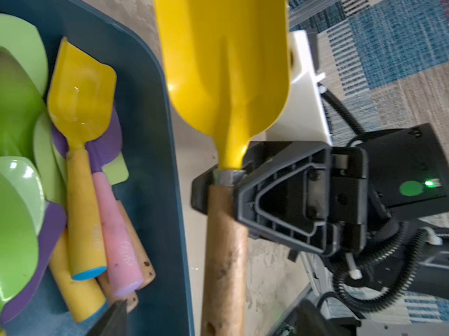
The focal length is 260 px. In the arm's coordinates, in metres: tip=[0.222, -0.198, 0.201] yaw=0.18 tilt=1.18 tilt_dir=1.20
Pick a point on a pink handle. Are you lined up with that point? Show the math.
Pink handle: pixel (125, 273)
Going straight down, the gripper lands at: (35, 281)
Gap right in the picture ≈ 0.048 m
Gap up in the picture ≈ 0.006 m
Picture right, in the arm's axes = (cos(yaw), sin(yaw)) = (cos(0.18), sin(0.18)) = (0.984, 0.179)
Picture up, in the arm's axes = (-sin(yaw), cos(yaw)) = (-0.179, 0.984)
Move = gap right · picture right + gap up · picture up = 0.048 · (0.984, 0.179) + 0.006 · (-0.179, 0.984) = (0.046, 0.014) m
Target = tip + move = (0.222, -0.198) + (0.046, 0.014) = (0.268, -0.184) m
Distance to move = √(0.046² + 0.014²) = 0.048 m
Lined up (within 0.02 m)? 0.048 ≥ 0.02, so no
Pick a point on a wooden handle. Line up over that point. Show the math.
Wooden handle: pixel (226, 245)
Going straight down, the gripper lands at: (35, 281)
Gap right in the picture ≈ 0.022 m
Gap up in the picture ≈ 0.017 m
Picture right, in the arm's axes = (cos(yaw), sin(yaw)) = (cos(0.18), sin(0.18)) = (0.984, 0.179)
Picture up, in the arm's axes = (-sin(yaw), cos(yaw)) = (-0.179, 0.984)
Move = gap right · picture right + gap up · picture up = 0.022 · (0.984, 0.179) + 0.017 · (-0.179, 0.984) = (0.019, 0.021) m
Target = tip + move = (0.222, -0.198) + (0.019, 0.021) = (0.241, -0.177) m
Distance to move = √(0.019² + 0.021²) = 0.028 m
Lined up already (within 0.02 m)? 0.028 ≥ 0.02, so no
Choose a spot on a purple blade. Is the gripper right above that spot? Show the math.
Purple blade: pixel (54, 223)
Going straight down, the gripper lands at: (35, 281)
Gap right in the picture ≈ 0.000 m
Gap up in the picture ≈ 0.041 m
Picture right, in the arm's axes = (cos(yaw), sin(yaw)) = (cos(0.18), sin(0.18)) = (0.984, 0.179)
Picture up, in the arm's axes = (-sin(yaw), cos(yaw)) = (-0.179, 0.984)
Move = gap right · picture right + gap up · picture up = 0.000 · (0.984, 0.179) + 0.041 · (-0.179, 0.984) = (-0.007, 0.040) m
Target = tip + move = (0.222, -0.198) + (-0.007, 0.040) = (0.215, -0.158) m
Distance to move = √((-0.007)² + 0.040²) = 0.041 m
Lined up (within 0.02 m)? 0.041 ≥ 0.02, so no
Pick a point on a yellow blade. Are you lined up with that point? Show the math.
Yellow blade: pixel (221, 1)
Going straight down, the gripper lands at: (35, 281)
Gap right in the picture ≈ -0.011 m, after correcting for the viewing angle (in raw pixels, the point is right of the landing spot)
Gap up in the picture ≈ 0.127 m
Picture right, in the arm's axes = (cos(yaw), sin(yaw)) = (cos(0.18), sin(0.18)) = (0.984, 0.179)
Picture up, in the arm's axes = (-sin(yaw), cos(yaw)) = (-0.179, 0.984)
Move = gap right · picture right + gap up · picture up = -0.011 · (0.984, 0.179) + 0.127 · (-0.179, 0.984) = (-0.034, 0.123) m
Target = tip + move = (0.222, -0.198) + (-0.034, 0.123) = (0.188, -0.075) m
Distance to move = √((-0.034)² + 0.123²) = 0.128 m
Lined up (within 0.02 m)? 0.128 ≥ 0.02, so no
